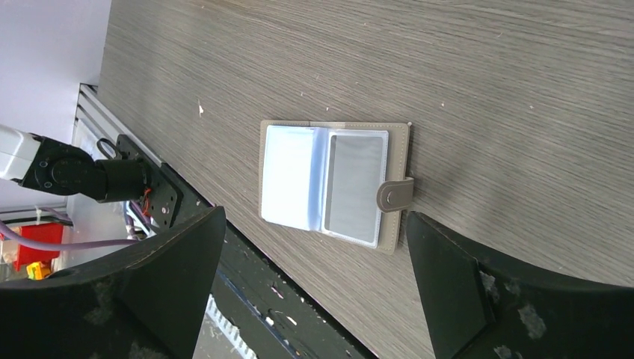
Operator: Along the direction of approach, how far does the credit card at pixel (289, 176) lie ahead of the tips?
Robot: Moving straight along its axis, the tool tip reaches the level of the credit card at pixel (289, 176) after 11.7 centimeters.
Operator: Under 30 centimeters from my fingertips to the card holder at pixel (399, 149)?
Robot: Yes
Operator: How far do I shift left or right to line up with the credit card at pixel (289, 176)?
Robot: In the left-right direction, the credit card at pixel (289, 176) is displaced from the claw by 2.5 centimeters left.
